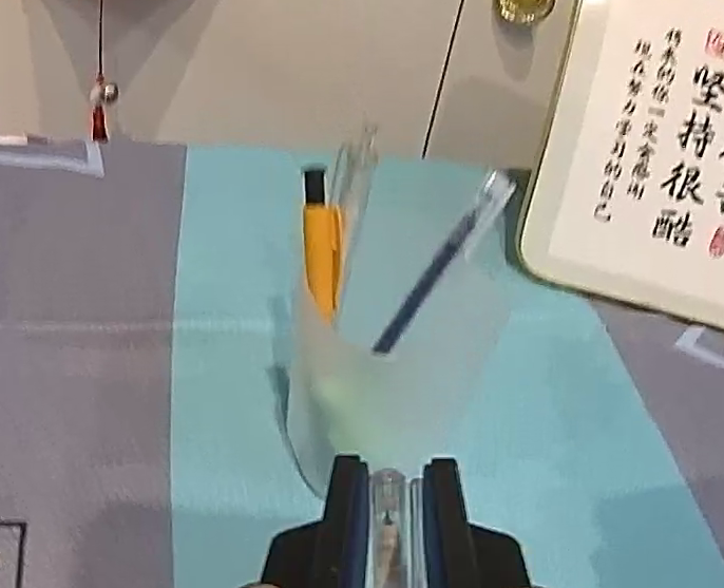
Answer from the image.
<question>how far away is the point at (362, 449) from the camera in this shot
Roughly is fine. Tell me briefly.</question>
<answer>24 cm from the camera.</answer>
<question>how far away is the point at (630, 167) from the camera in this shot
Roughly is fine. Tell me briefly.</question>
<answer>38 cm from the camera.</answer>
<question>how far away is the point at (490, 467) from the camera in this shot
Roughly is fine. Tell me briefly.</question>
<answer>29 cm from the camera.</answer>
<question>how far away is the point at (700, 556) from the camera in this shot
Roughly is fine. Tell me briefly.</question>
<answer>26 cm from the camera.</answer>
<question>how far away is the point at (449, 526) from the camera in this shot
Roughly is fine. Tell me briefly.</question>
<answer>10 cm from the camera.</answer>
